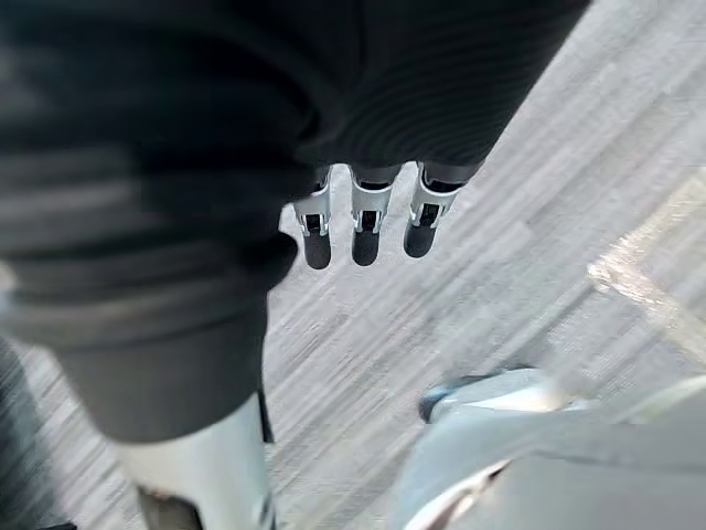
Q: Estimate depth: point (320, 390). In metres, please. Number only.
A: 0.594
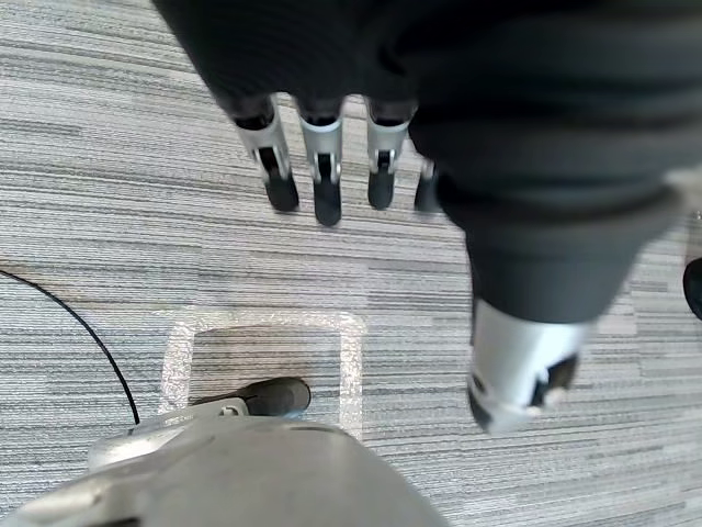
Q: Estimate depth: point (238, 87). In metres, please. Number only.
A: 0.072
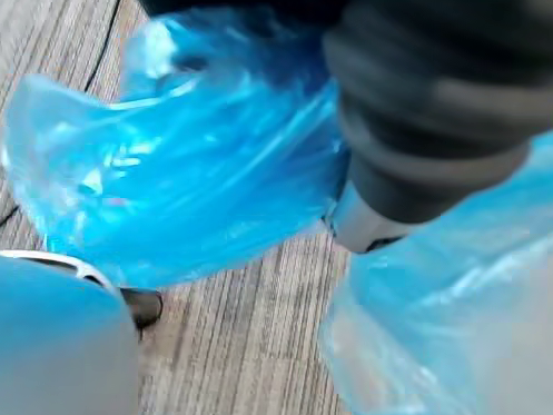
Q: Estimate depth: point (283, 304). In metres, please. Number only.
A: 0.591
